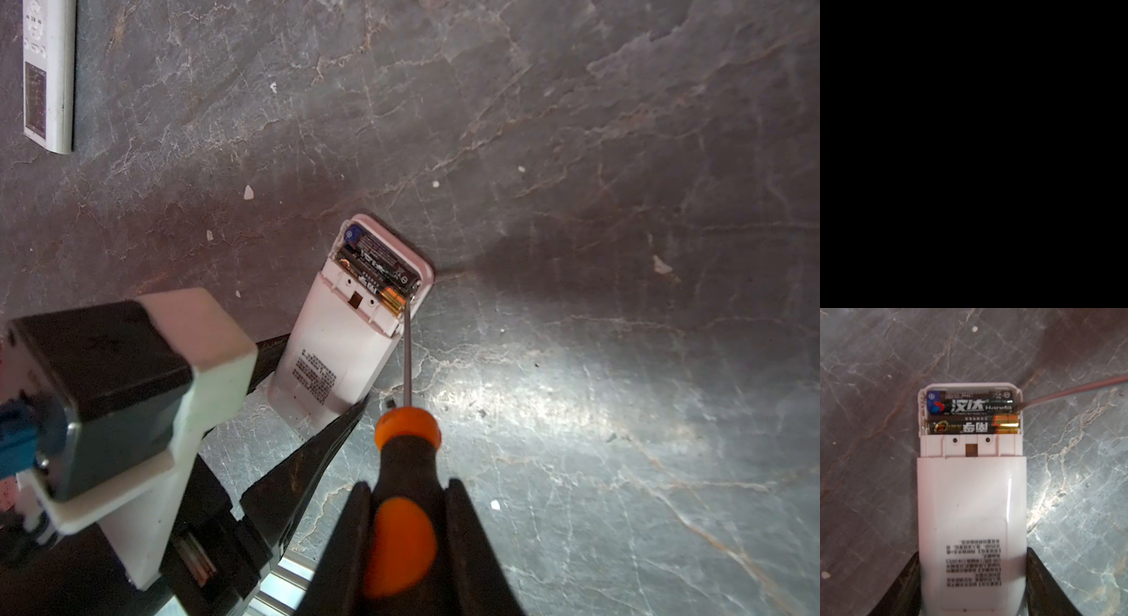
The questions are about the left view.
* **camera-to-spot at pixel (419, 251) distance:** 18 centimeters.
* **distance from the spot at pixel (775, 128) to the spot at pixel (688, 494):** 12 centimeters.
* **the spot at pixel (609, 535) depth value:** 16 centimeters.
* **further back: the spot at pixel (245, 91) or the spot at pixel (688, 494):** The spot at pixel (245, 91).
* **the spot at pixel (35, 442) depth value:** 8 centimeters.
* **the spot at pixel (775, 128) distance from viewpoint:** 12 centimeters.
